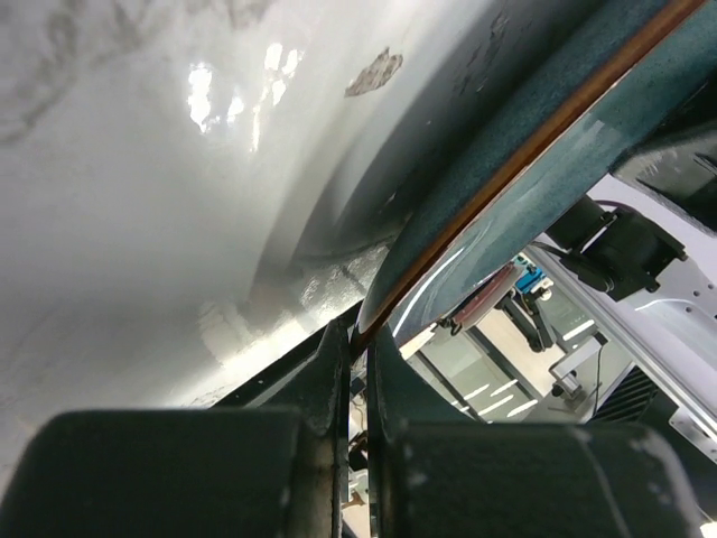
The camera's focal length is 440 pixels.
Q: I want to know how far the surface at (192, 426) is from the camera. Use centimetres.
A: ~3.4 centimetres
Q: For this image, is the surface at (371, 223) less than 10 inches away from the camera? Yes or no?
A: yes
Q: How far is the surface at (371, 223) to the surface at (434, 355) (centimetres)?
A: ~387.7 centimetres
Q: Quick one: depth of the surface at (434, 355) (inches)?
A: ~152.6 inches
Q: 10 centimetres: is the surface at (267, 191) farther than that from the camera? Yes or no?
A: no
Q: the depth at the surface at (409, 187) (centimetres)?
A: ~12.5 centimetres
